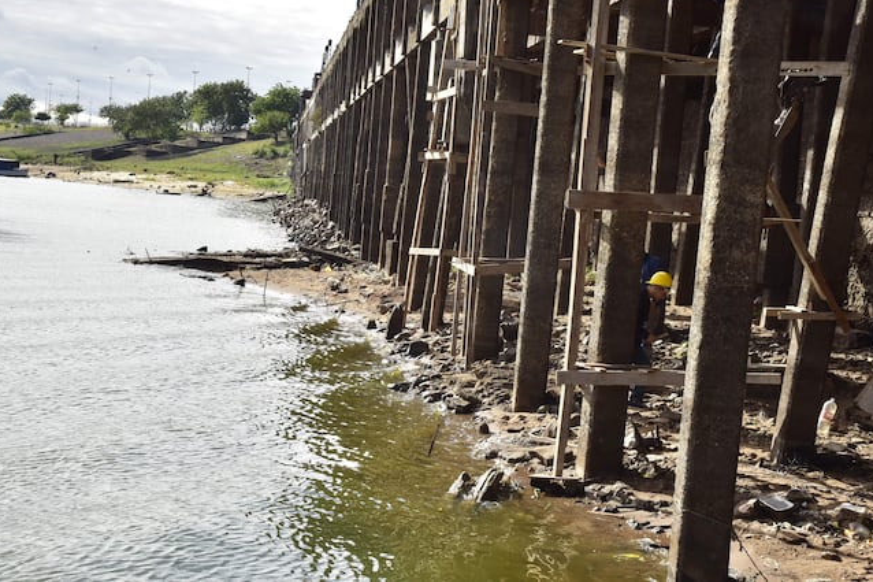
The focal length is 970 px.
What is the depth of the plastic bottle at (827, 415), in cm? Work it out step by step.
Endpoints: (831, 397), (824, 438)
True span ~ 38.1 cm
Span in pixels = sqrt((831 - 824)**2 + (438 - 397)**2) = 42 px
Distance = focal length * true span / span in pixels = 970 * 38.1 / 42 = 879.9 cm
